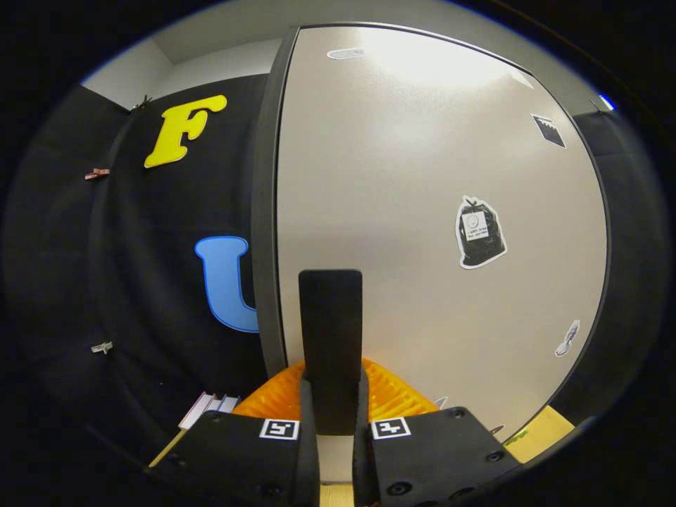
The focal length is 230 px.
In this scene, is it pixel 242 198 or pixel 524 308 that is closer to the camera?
pixel 524 308

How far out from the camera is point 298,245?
0.432ft

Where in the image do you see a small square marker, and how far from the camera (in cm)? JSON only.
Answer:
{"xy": [279, 429], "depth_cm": 5.6}

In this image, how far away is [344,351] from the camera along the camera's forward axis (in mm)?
102

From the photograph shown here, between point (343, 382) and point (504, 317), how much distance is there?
0.445 feet

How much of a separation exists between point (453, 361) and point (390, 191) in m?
0.15

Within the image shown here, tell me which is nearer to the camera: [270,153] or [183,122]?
[270,153]

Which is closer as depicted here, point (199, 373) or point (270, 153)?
point (270, 153)

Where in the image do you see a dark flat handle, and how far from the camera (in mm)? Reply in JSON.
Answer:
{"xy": [330, 331], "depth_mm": 102}

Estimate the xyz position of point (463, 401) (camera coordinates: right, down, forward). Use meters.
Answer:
(0.118, 0.157, 0.148)

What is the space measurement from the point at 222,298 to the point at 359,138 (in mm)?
564

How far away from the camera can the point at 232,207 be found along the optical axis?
0.56 meters

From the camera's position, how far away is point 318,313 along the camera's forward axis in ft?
0.34

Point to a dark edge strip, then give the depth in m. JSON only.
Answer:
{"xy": [265, 211], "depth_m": 0.129}

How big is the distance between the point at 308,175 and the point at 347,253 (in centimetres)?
5.8

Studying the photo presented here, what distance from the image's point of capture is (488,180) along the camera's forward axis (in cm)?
13.3

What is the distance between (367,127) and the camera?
129mm

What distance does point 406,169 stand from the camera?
131 mm

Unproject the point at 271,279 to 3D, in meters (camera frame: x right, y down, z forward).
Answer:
(-0.039, 0.017, 0.130)

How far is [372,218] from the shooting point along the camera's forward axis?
132mm
